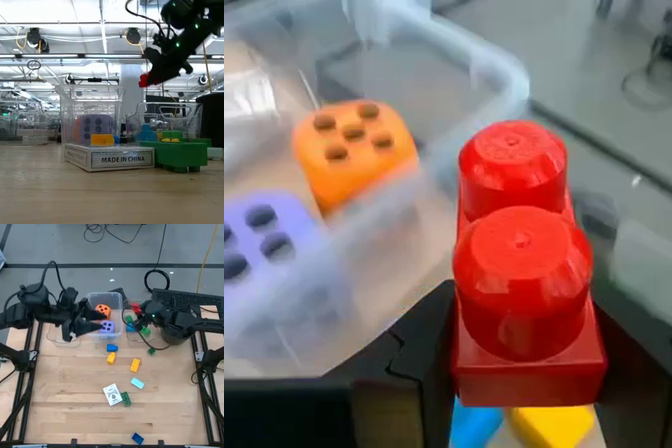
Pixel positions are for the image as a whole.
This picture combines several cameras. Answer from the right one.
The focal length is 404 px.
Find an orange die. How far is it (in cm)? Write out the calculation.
Position in the image: (352, 142)
Edges: (305, 174), (401, 119)
Apparent span = √((401 - 305)² + (174 - 119)²) = 111 px
True span ≈ 8.1 cm
Distance = focal length × true span / apparent span = 404 × 8.1 / 111 = 29.5 cm
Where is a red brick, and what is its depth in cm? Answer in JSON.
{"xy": [520, 269], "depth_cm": 7.3}
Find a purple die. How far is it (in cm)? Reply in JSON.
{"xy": [244, 243], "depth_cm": 23.5}
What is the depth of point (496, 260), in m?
0.07
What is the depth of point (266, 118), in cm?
36.3
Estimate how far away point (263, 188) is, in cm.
36.5
